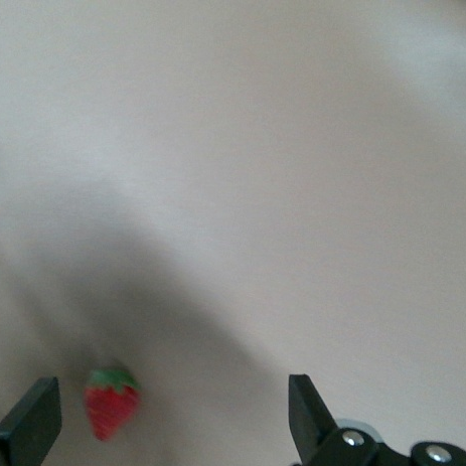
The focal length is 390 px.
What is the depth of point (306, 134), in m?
0.275
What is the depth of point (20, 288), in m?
0.270
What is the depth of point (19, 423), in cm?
11.7
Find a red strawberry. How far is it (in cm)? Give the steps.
Position in the image: (112, 400)
Edge pixels: (88, 418), (130, 375)
Size in the image = √((130 − 88)² + (418 − 375)²) = 60 px
True size ≈ 3.4 cm
Distance = focal length × true size / size in the image = 390 × 3.4 / 60 = 22.1 cm
